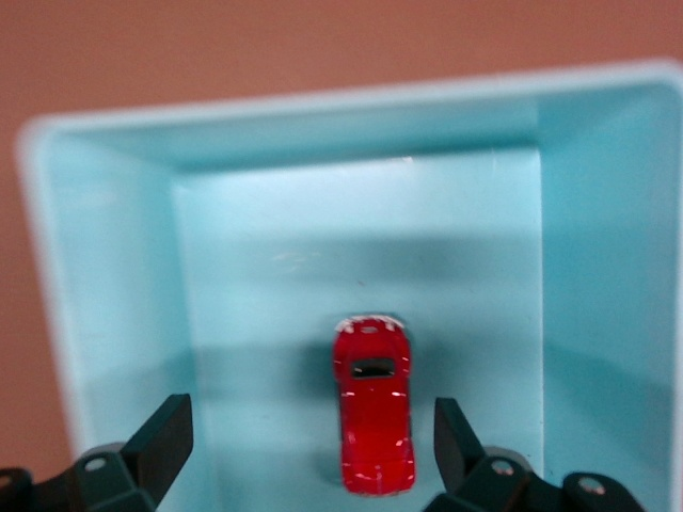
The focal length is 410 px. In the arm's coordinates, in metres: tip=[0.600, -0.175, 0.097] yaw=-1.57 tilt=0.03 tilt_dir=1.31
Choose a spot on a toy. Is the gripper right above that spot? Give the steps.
Toy: at (370, 346)
Spot straight below the gripper: (330, 337)
Error right in the picture ≈ 0.024 m
Error up in the picture ≈ 0.002 m
Picture right, in the arm's axes = (cos(yaw), sin(yaw)) = (cos(-1.57), sin(-1.57)) = (0.001, -1.000)
Picture up, in the arm's axes = (-sin(yaw), cos(yaw)) = (1.000, 0.001)
Move = error right · picture right + error up · picture up = 0.024 · (0.001, -1.000) + 0.002 · (1.000, 0.001) = (0.002, -0.024) m
New position = tip + move = (0.600, -0.175) + (0.002, -0.024) = (0.602, -0.199) m
Length of the move = √(0.002² + (-0.024)²) = 0.024 m
Lined up (within 0.02 m)? 0.024 ≥ 0.02, so no
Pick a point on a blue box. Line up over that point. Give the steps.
Blue box: at (498, 212)
Spot straight below the gripper: (330, 337)
Error right in the picture ≈ 0.100 m
Error up in the picture ≈ 0.076 m
Picture right, in the arm's axes = (cos(yaw), sin(yaw)) = (cos(-1.57), sin(-1.57)) = (0.001, -1.000)
Picture up, in the arm's axes = (-sin(yaw), cos(yaw)) = (1.000, 0.001)
Move = error right · picture right + error up · picture up = 0.100 · (0.001, -1.000) + 0.076 · (1.000, 0.001) = (0.076, -0.100) m
New position = tip + move = (0.600, -0.175) + (0.076, -0.100) = (0.676, -0.275) m
Length of the move = √(0.076² + (-0.100)²) = 0.126 m
Lined up before the move (within 0.02 m)? 0.126 ≥ 0.02, so no
